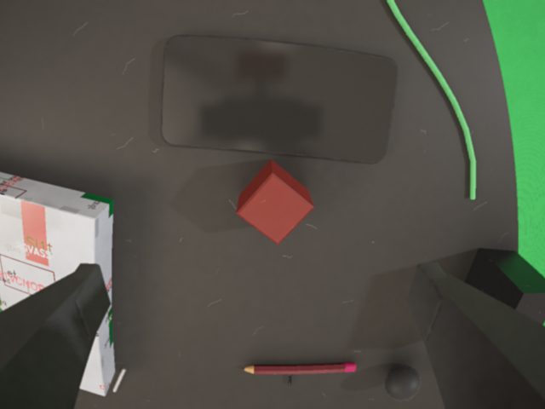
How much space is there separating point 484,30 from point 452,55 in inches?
1.51

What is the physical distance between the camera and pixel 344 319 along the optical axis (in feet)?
1.007

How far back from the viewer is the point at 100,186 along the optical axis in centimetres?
25.1

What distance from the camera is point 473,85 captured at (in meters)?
0.229

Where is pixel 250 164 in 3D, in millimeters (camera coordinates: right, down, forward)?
(-16, -28, 249)

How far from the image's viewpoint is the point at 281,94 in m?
0.223

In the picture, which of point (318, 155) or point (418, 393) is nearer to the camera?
point (318, 155)

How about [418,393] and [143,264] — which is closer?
[143,264]

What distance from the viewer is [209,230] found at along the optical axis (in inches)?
10.55

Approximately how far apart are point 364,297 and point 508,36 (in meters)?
1.137

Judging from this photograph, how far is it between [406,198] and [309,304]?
12.3 cm

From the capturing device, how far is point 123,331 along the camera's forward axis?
0.307 metres

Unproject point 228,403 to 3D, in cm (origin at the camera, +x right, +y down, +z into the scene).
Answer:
(-4.9, 22.6, 35.2)

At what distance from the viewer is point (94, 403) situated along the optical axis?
1.173 ft

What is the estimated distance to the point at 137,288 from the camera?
28.7 centimetres

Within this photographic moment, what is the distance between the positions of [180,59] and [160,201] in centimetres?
10.7
